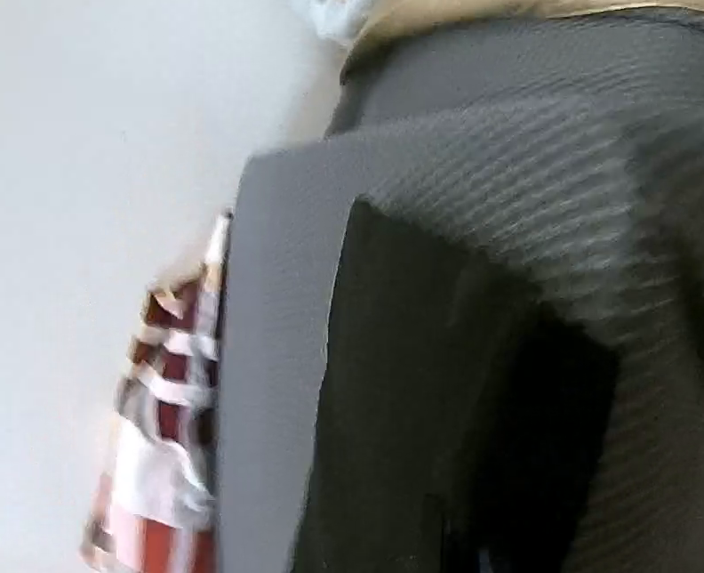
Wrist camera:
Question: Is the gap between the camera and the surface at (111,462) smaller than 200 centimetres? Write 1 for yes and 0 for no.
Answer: 1

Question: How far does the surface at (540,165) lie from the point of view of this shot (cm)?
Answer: 11.6 centimetres

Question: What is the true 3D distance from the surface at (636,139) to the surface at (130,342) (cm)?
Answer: 75.6 centimetres

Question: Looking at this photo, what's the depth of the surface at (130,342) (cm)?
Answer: 74.6 centimetres

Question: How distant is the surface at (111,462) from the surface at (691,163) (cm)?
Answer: 84.2 centimetres

